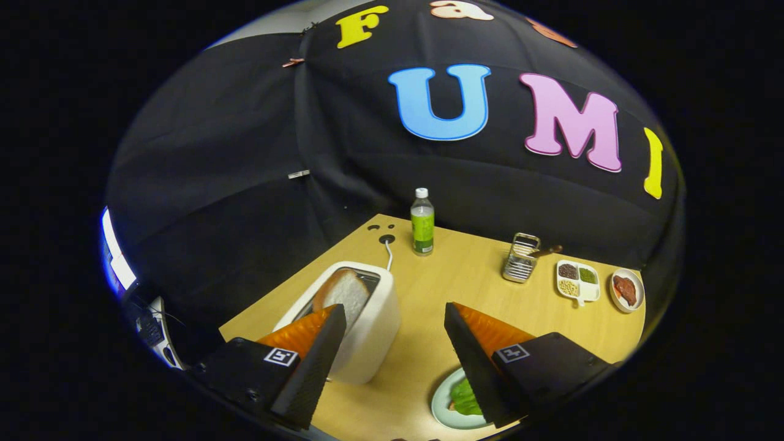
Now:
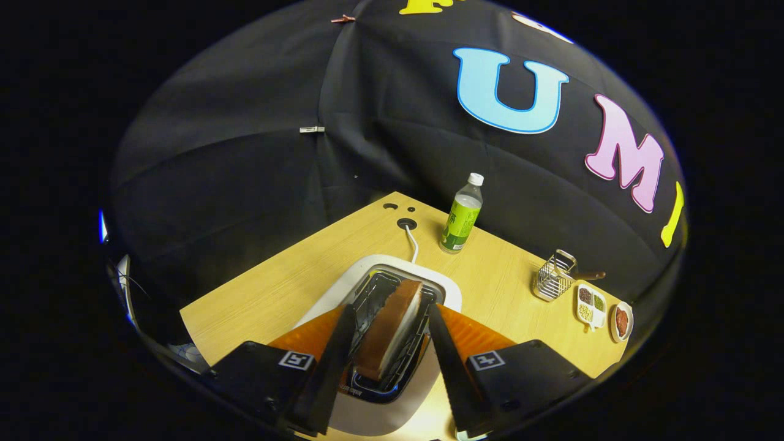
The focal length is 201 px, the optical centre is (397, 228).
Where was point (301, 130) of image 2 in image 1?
[290, 176]
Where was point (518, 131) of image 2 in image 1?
[458, 138]
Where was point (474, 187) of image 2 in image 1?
[422, 199]
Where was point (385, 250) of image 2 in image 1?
[369, 261]
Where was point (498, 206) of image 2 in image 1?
[464, 206]
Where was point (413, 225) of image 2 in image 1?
[392, 239]
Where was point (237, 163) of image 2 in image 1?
[244, 210]
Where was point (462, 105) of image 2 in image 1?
[407, 128]
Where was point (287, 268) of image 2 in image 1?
[297, 285]
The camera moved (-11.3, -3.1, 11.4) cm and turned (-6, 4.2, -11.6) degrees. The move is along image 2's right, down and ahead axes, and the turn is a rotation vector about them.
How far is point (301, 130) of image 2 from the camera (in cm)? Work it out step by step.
Same point in image 1: (290, 176)
Lens distortion: too large to triangulate
Depth by eye ≈ 59.4 cm
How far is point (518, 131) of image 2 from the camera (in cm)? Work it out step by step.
Same point in image 1: (458, 138)
Lens distortion: too large to triangulate
Depth by eye ≈ 41.2 cm
